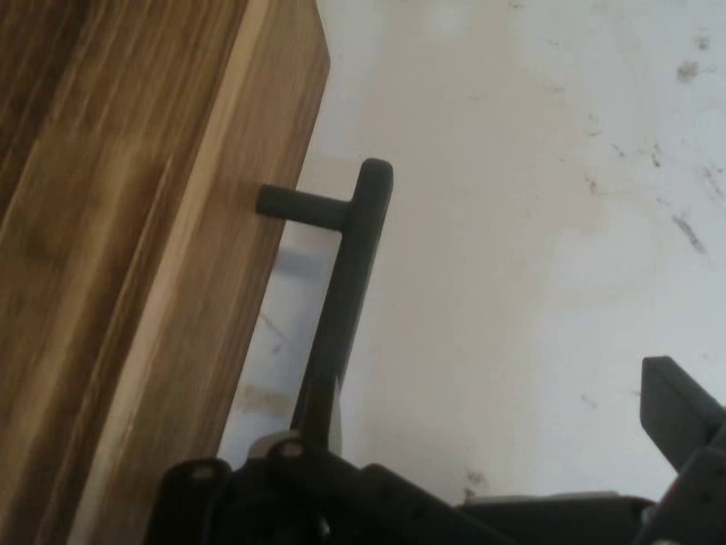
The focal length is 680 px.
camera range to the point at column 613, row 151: 36.6 centimetres
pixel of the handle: column 346, row 274
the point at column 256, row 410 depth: 34.5 centimetres
